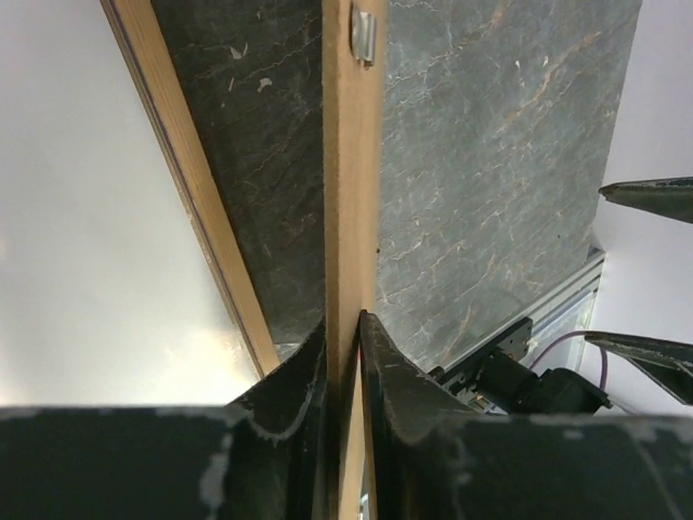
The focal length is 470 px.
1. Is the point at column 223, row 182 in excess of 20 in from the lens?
No.
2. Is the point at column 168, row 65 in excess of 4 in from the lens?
Yes.
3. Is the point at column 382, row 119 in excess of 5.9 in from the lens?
Yes.
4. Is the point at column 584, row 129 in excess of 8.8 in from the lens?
Yes.
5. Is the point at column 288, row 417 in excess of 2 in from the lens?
Yes.
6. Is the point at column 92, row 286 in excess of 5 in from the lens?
Yes.
